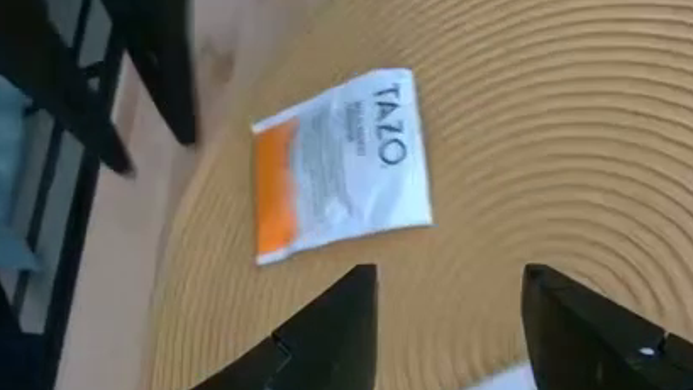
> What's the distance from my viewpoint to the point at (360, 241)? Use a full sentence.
The z-distance from the camera to the point at (360, 241) is 0.21m.
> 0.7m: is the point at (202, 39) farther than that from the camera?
no
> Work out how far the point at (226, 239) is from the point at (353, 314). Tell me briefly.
Straight-line distance, the point at (226, 239) to the point at (353, 314): 0.19m.
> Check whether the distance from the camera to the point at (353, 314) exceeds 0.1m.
no
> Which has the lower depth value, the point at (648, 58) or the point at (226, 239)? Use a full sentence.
Depth-wise, of the point at (648, 58) and the point at (226, 239), the nearer is the point at (648, 58).
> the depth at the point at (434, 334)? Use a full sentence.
Measured from the camera, the point at (434, 334) is 0.19m away.
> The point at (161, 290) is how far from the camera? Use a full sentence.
Measured from the camera, the point at (161, 290) is 0.28m away.
